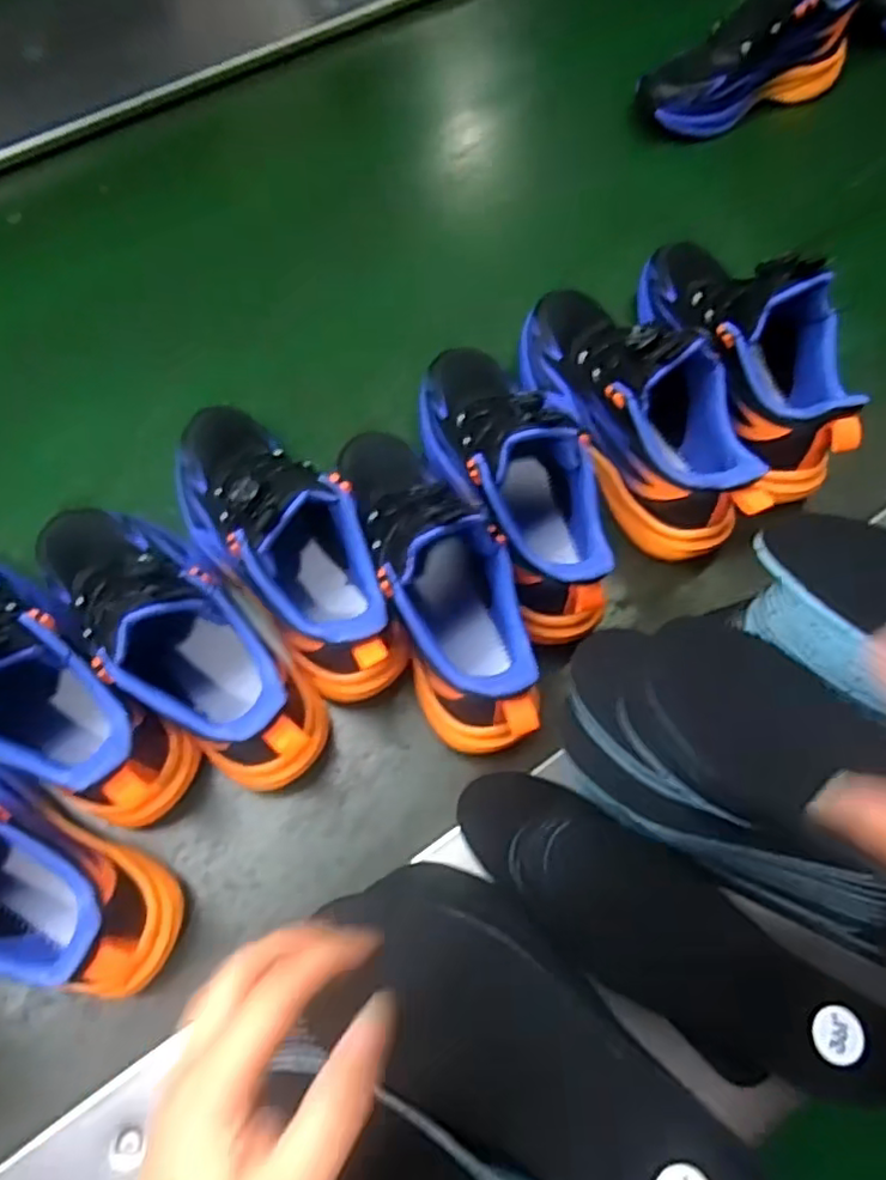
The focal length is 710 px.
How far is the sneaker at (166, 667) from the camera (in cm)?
46.0
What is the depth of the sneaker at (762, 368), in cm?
58.0
